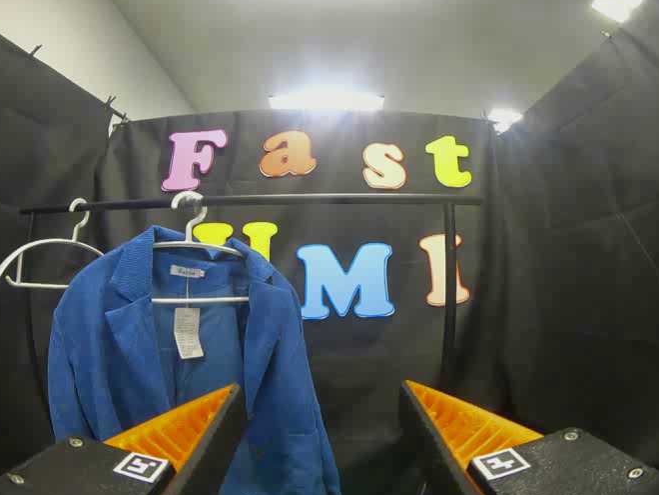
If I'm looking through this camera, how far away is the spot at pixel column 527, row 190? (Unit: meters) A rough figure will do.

1.0 m

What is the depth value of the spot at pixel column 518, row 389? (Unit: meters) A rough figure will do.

0.8 m

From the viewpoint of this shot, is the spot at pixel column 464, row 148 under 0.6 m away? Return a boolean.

false

